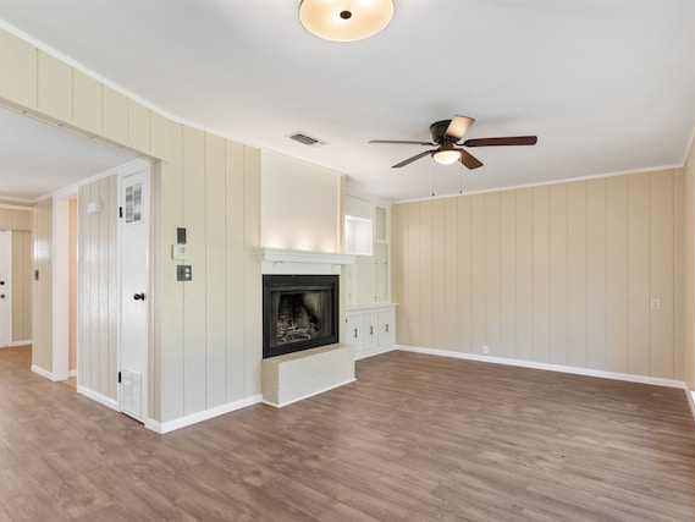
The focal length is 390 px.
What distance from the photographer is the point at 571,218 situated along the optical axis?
18.6 ft

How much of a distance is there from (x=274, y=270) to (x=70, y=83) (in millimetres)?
2468

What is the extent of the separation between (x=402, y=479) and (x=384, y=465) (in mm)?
219

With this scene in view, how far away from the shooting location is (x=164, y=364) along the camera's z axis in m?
3.33

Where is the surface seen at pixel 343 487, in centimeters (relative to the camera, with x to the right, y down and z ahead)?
(-3, 145, 253)

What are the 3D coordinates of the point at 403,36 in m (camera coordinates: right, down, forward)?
(0.31, -1.27, 2.24)

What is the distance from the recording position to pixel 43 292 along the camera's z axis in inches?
210

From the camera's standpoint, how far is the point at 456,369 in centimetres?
570

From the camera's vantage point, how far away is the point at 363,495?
244cm

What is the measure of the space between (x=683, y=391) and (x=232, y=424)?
16.7 ft

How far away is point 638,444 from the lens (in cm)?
326

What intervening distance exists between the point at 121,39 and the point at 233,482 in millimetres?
2802

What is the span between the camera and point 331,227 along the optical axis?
5.18 m

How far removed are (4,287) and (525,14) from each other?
897cm

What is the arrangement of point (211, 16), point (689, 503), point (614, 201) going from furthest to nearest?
1. point (614, 201)
2. point (689, 503)
3. point (211, 16)

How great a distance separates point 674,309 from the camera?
5.01m

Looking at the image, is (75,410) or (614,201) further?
(614,201)

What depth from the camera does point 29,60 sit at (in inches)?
87.1

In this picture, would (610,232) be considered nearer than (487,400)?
No

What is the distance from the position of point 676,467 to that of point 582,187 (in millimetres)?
3780

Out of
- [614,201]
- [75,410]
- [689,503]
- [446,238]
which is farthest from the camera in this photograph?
[446,238]

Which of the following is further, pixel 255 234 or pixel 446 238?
pixel 446 238

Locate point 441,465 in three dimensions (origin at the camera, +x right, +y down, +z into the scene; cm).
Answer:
(67, 146, 285)
